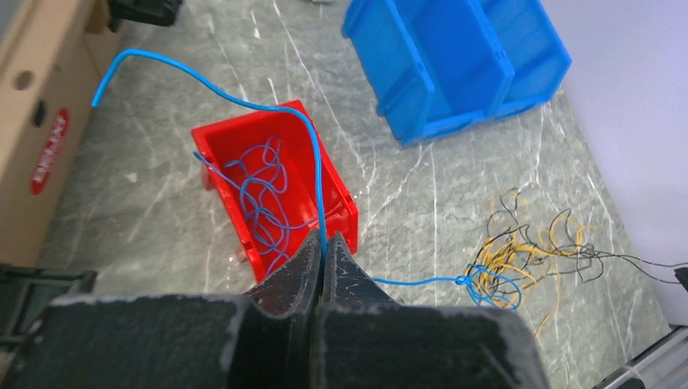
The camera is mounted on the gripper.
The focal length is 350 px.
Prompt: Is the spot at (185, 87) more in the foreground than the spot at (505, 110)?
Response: yes

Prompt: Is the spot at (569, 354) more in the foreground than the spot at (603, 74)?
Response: yes

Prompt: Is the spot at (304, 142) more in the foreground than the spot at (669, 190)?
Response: yes

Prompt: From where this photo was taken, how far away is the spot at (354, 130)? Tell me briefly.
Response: Approximately 19.3 inches.

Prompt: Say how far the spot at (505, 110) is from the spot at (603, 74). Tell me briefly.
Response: Best guess: 12.1 inches.

